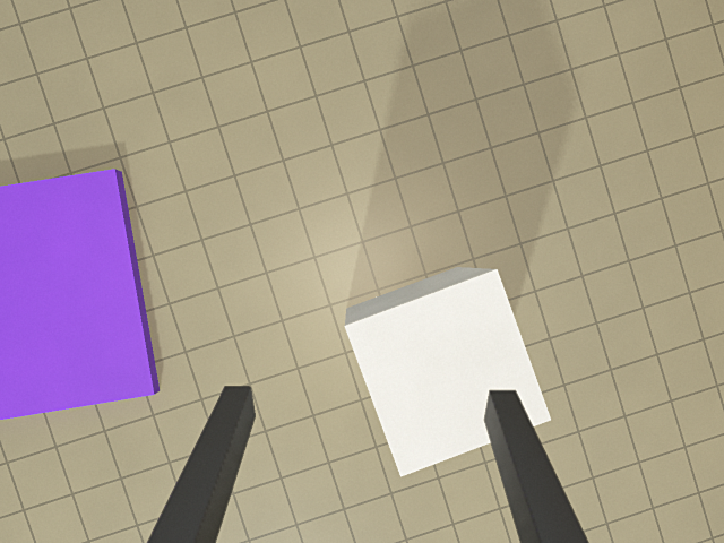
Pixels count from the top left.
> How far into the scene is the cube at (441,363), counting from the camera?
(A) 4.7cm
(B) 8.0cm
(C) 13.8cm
C
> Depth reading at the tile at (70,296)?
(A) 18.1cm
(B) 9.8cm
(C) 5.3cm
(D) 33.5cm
A
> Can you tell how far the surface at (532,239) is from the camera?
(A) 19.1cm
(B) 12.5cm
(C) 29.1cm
A
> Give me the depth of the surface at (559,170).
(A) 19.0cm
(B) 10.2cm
A
